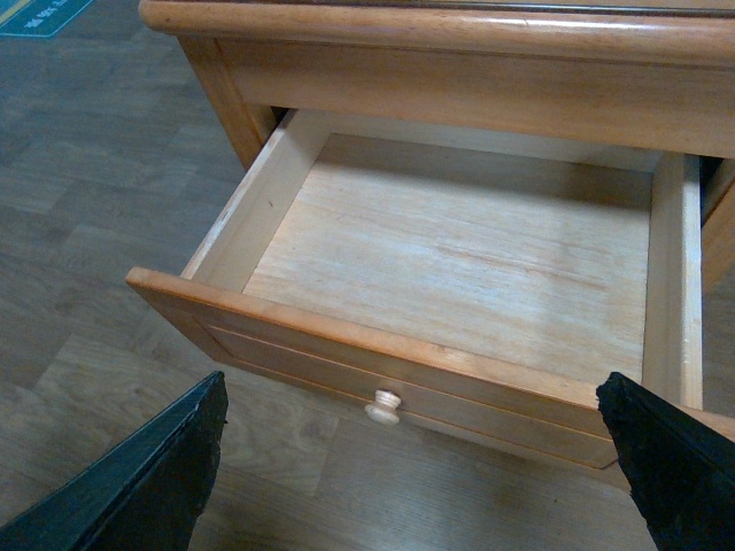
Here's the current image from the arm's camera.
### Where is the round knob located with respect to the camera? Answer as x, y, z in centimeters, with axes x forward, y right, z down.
(30.5, 0.9, 8.6)

